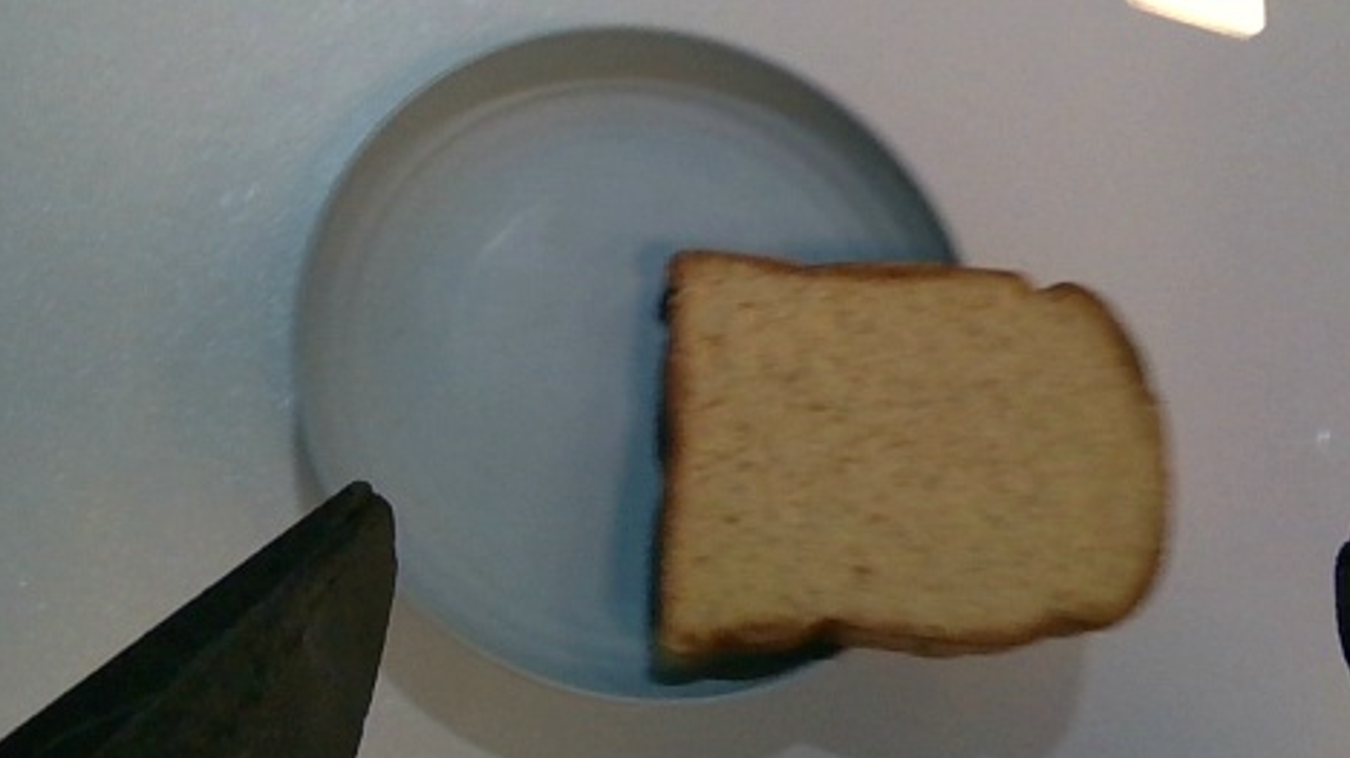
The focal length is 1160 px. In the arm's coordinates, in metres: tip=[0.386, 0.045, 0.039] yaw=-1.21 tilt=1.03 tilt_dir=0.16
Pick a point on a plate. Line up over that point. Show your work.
Plate: at (483, 324)
Going straight down, the gripper lands at: (495, 754)
Gap right in the picture ≈ -0.017 m
Gap up in the picture ≈ 0.113 m
Picture right, in the arm's axes = (cos(yaw), sin(yaw)) = (cos(-1.21), sin(-1.21)) = (0.353, -0.936)
Picture up, in the arm's axes = (-sin(yaw), cos(yaw)) = (0.936, 0.353)
Move = gap right × picture right + gap up × picture up = -0.017 × (0.353, -0.936) + 0.113 × (0.936, 0.353) = (0.100, 0.056) m
Goal = tip + move = (0.386, 0.045) + (0.100, 0.056) = (0.486, 0.101) m
Distance to move = √(0.100² + 0.056²) = 0.115 m
Lined up before the move (within 0.02 m)? 0.115 ≥ 0.02, so no
